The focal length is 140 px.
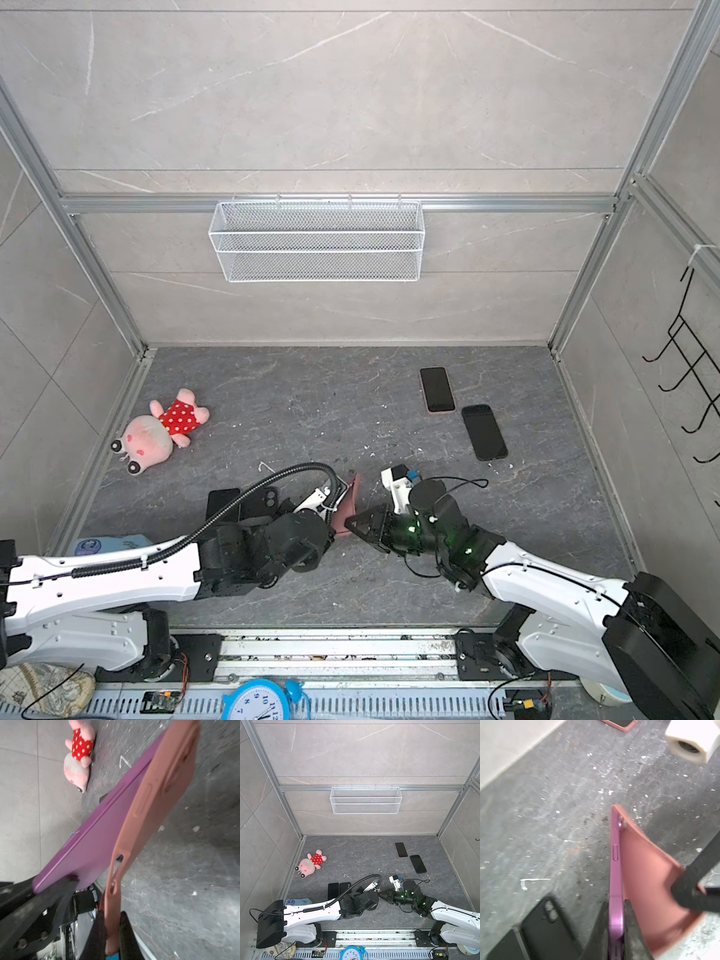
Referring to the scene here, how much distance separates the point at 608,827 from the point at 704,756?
0.20 m

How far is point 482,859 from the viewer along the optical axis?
0.38 metres

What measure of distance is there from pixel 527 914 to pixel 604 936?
26.8 centimetres

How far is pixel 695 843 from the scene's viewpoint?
0.21 meters

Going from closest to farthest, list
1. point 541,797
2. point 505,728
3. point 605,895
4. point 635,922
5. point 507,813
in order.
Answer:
point 635,922 < point 605,895 < point 541,797 < point 507,813 < point 505,728

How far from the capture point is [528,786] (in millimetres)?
416

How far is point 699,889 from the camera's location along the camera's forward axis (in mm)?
91

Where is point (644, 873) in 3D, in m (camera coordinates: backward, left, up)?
(-0.115, -0.038, -0.027)

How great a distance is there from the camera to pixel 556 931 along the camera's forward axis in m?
0.25

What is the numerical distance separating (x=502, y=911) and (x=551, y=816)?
7.99 inches

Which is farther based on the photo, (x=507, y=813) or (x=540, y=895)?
(x=507, y=813)

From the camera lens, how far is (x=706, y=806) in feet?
0.72

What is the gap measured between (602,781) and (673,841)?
20.4 cm

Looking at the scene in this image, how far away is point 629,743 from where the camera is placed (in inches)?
13.09

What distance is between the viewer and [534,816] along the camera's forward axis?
36.5 centimetres

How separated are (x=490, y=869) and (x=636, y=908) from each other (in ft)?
1.21

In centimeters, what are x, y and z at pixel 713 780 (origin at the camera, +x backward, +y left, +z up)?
(-22.9, -21.2, 10.4)

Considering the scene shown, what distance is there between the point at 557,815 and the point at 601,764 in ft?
0.53

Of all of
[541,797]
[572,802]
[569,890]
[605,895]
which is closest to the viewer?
[605,895]

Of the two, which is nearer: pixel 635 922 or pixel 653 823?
pixel 635 922

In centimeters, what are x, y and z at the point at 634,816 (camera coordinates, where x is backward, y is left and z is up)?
(-26.4, -6.9, 4.5)

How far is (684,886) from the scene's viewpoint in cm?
9.3

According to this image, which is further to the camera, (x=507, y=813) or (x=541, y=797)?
(x=507, y=813)
